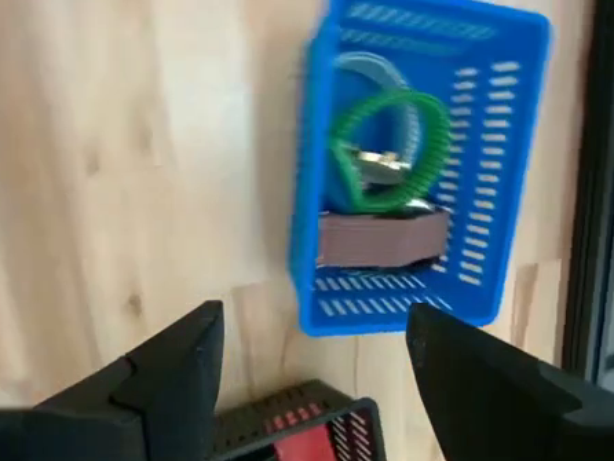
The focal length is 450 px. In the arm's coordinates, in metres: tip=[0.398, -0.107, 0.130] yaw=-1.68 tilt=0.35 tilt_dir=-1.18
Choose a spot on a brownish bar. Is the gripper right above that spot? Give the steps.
Brownish bar: at (380, 238)
Spot straight below the gripper: (215, 233)
Gap right in the picture ≈ 0.065 m
Gap up in the picture ≈ 0.004 m
Picture right, in the arm's axes = (cos(yaw), sin(yaw)) = (cos(-1.68), sin(-1.68)) = (-0.109, -0.994)
Picture up, in the arm's axes = (-sin(yaw), cos(yaw)) = (0.994, -0.109)
Move = gap right * picture right + gap up * picture up = 0.065 * (-0.109, -0.994) + 0.004 * (0.994, -0.109) = (-0.003, -0.065) m
New position = tip + move = (0.398, -0.107) + (-0.003, -0.065) = (0.395, -0.172) m
Distance to move = sqrt((-0.003)^2 + (-0.065)^2) = 0.065 m
Lined up (within 0.02 m)? 0.065 >= 0.02, so no
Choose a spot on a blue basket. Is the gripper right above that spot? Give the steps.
Blue basket: at (510, 158)
Spot straight below the gripper: (215, 233)
Gap right in the picture ≈ 0.137 m
Gap up in the picture ≈ 0.040 m
Picture right, in the arm's axes = (cos(yaw), sin(yaw)) = (cos(-1.68), sin(-1.68)) = (-0.109, -0.994)
Picture up, in the arm's axes = (-sin(yaw), cos(yaw)) = (0.994, -0.109)
Move = gap right * picture right + gap up * picture up = 0.137 * (-0.109, -0.994) + 0.040 * (0.994, -0.109) = (0.025, -0.141) m
New position = tip + move = (0.398, -0.107) + (0.025, -0.141) = (0.423, -0.248) m
Distance to move = sqrt(0.025^2 + (-0.141)^2) = 0.143 m
Lined up (within 0.02 m)? 0.143 >= 0.02, so no
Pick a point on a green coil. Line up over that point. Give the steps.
Green coil: at (393, 132)
Spot straight below the gripper: (215, 233)
Gap right in the picture ≈ 0.094 m
Gap up in the picture ≈ 0.054 m
Picture right, in the arm's axes = (cos(yaw), sin(yaw)) = (cos(-1.68), sin(-1.68)) = (-0.109, -0.994)
Picture up, in the arm's axes = (-sin(yaw), cos(yaw)) = (0.994, -0.109)
Move = gap right * picture right + gap up * picture up = 0.094 * (-0.109, -0.994) + 0.054 * (0.994, -0.109) = (0.043, -0.099) m
New position = tip + move = (0.398, -0.107) + (0.043, -0.099) = (0.441, -0.206) m
Distance to move = sqrt(0.043^2 + (-0.099)^2) = 0.108 m
Lined up already (within 0.02 m)? 0.108 >= 0.02, so no
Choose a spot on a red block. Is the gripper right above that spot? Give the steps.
Red block: at (302, 456)
Spot straight below the gripper: (215, 233)
Gap right in the picture ≈ 0.047 m
Gap up in the picture ≈ -0.135 m
Picture right, in the arm's axes = (cos(yaw), sin(yaw)) = (cos(-1.68), sin(-1.68)) = (-0.109, -0.994)
Picture up, in the arm's axes = (-sin(yaw), cos(yaw)) = (0.994, -0.109)
Move = gap right * picture right + gap up * picture up = 0.047 * (-0.109, -0.994) + (-0.135) * (0.994, -0.109) = (-0.139, -0.032) m
New position = tip + move = (0.398, -0.107) + (-0.139, -0.032) = (0.259, -0.139) m
Distance to move = sqrt((-0.139)^2 + (-0.032)^2) = 0.143 m
Lined up (within 0.02 m)? 0.143 >= 0.02, so no
